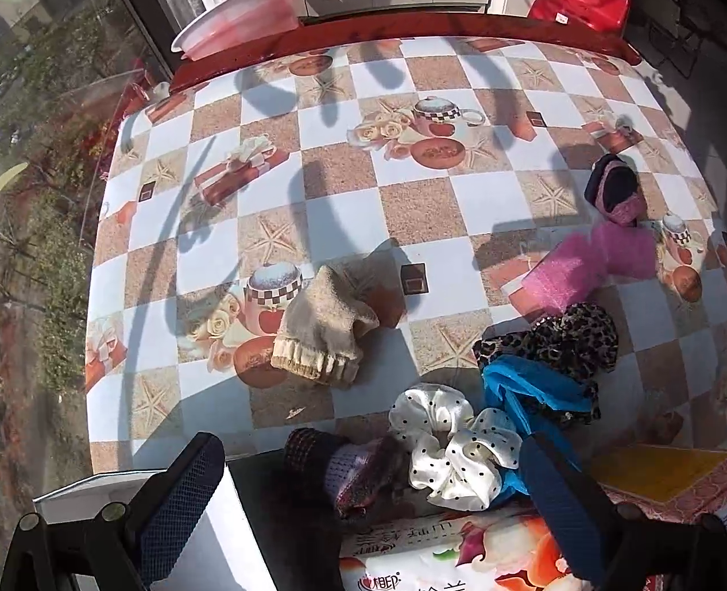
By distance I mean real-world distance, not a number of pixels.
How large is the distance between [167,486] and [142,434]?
244 millimetres

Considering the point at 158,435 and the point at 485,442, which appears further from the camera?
the point at 158,435

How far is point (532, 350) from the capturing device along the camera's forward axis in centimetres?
22.3

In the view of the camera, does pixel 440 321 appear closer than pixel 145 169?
Yes

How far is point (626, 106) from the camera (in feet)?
1.088

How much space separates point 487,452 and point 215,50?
1002 millimetres

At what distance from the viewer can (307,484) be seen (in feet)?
0.637

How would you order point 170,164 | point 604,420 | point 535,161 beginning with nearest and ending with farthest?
point 604,420 < point 535,161 < point 170,164

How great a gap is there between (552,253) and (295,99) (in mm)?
310

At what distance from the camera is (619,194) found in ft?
0.790

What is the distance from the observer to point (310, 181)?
1.033ft

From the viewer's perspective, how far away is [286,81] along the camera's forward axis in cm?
35.9

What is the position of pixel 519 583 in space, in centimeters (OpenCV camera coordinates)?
(9.2, 16.6, 14.0)

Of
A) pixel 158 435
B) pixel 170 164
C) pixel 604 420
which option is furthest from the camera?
pixel 170 164

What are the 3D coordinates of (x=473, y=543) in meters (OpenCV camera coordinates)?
(0.062, 0.138, 0.156)

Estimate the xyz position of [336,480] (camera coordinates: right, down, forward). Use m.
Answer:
(-0.016, 0.107, 0.185)

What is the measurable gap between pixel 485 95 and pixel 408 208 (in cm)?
18.8

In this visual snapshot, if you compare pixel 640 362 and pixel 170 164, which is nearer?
pixel 640 362

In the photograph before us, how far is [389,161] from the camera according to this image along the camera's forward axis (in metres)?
0.315

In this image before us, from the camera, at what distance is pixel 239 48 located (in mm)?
568

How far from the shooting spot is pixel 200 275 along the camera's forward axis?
295mm

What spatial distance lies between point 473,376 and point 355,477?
0.393ft

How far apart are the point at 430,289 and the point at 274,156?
0.205 metres
